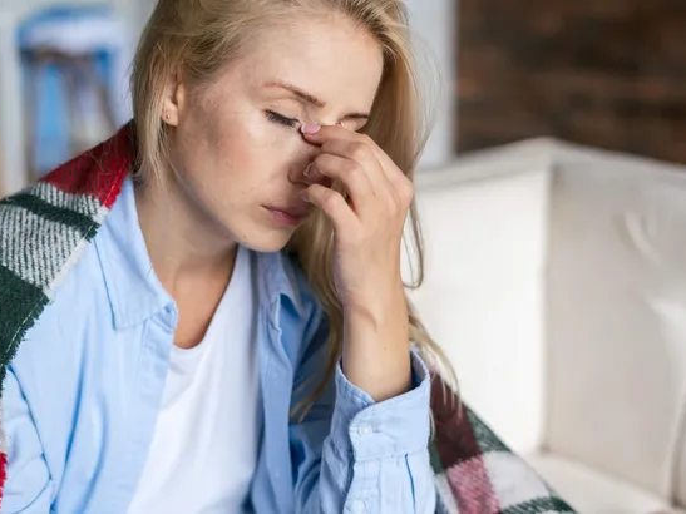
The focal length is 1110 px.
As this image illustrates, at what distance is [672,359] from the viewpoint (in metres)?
1.70

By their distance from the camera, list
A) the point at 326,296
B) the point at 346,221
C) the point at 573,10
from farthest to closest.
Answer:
the point at 573,10
the point at 326,296
the point at 346,221

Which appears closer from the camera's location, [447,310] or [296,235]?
[296,235]

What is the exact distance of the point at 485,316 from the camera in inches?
70.7

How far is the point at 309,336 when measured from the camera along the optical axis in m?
1.43

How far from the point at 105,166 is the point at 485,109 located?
345 centimetres

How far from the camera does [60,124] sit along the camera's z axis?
440cm

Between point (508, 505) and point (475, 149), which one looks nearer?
point (508, 505)

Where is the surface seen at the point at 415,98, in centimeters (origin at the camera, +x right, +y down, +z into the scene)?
(9, -19, 133)

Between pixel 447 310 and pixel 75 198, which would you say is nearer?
pixel 75 198

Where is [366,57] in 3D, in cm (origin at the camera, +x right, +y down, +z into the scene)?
(3, -22, 121)

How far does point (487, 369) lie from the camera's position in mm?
1807

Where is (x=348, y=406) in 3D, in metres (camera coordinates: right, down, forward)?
(0.01, 0.17, 1.23)

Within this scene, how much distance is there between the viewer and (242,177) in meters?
1.19

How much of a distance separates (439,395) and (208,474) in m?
0.31

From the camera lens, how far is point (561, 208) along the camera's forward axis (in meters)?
1.89

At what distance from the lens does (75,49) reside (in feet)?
14.3

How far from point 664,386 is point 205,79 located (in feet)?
2.99

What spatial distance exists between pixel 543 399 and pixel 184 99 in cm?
97

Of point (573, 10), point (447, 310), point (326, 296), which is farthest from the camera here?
point (573, 10)

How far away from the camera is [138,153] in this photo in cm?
126

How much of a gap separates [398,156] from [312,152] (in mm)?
189

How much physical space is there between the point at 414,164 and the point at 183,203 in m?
0.29
